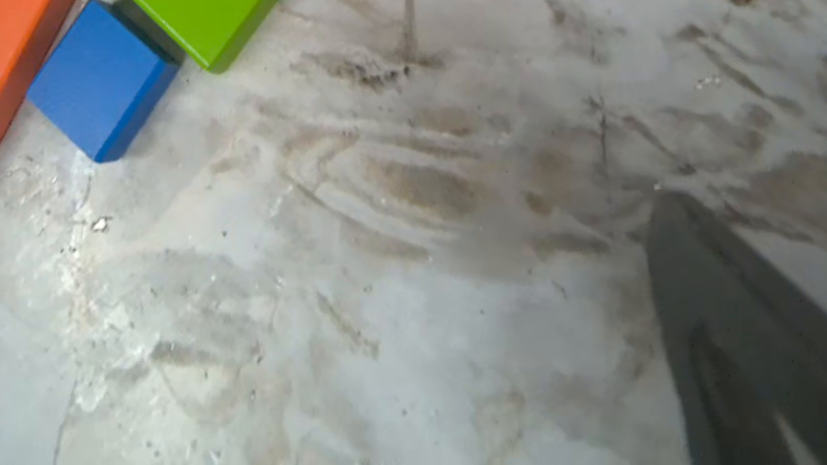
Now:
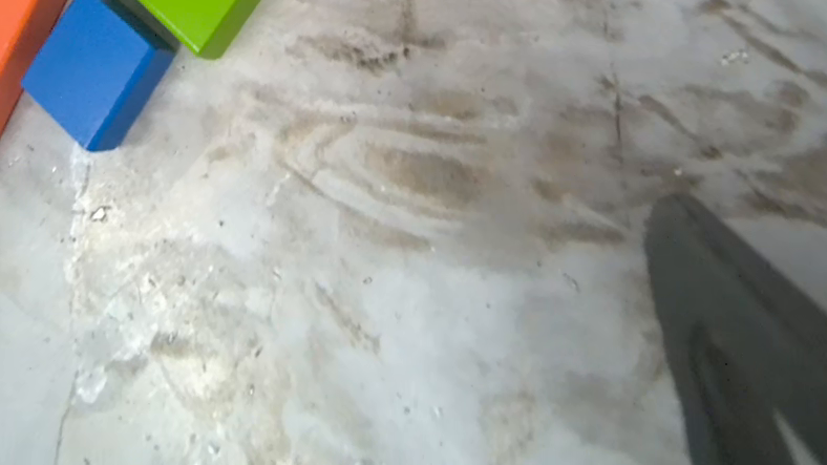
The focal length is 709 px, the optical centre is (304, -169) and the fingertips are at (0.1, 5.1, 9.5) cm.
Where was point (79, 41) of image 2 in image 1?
[86, 52]
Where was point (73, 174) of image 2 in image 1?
[74, 185]
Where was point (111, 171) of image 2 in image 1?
[113, 182]
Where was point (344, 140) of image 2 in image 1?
[346, 153]
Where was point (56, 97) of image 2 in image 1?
[62, 107]
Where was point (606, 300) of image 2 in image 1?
[590, 306]
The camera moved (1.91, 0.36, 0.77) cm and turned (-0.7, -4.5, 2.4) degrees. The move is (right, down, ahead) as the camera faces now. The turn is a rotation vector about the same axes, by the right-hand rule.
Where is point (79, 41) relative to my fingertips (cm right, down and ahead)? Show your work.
Same point in image 1: (86, 52)
Lens distortion: small
Without the rotation = (86, 52) rotated by (0.7, 4.5, -2.4) degrees = (155, 46)
Disparity in x = 155 - 79 = 76 px
Pixels from centre = 155 - 304 = -149 px
Depth = (focal length × move right - pixels from centre × move ahead) / disparity = (709 × 1.91 - (-149) × 0.77) / 76 = (1354.19 - (-114.73)) / 76 = 1468.92 / 76 = 19.3 cm
Right of the camera ≈ -6.1 cm
Down from the camera ≈ 5.3 cm
From the fingertips = (right, down, depth) - fingertips = (-6.1, 5.3, 19.3) - (0.1, 5.1, 9.5) = (-6.2, 0.2, 9.8) cm
Between the fingers? no
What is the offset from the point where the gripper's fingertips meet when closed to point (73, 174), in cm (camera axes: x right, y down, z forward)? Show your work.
Same point in image 1: (74, 185)
Lens distortion: small
Without the rotation = (74, 185) rotated by (0.7, 4.5, -2.4) degrees = (150, 175)
Disparity in x = 150 - 73 = 77 px
Pixels from centre = 150 - 304 = -154 px
Depth = (focal length × move right - pixels from centre × move ahead) / disparity = (709 × 1.91 - (-154) × 0.77) / 77 = (1354.19 - (-118.58)) / 77 = 1472.77 / 77 = 19.1 cm
Right of the camera ≈ -6.2 cm
Down from the camera ≈ 8.6 cm
From the fingertips = (right, down, depth) - fingertips = (-6.2, 8.6, 19.1) - (0.1, 5.1, 9.5) = (-6.3, 3.5, 9.6) cm
Between the fingers? no
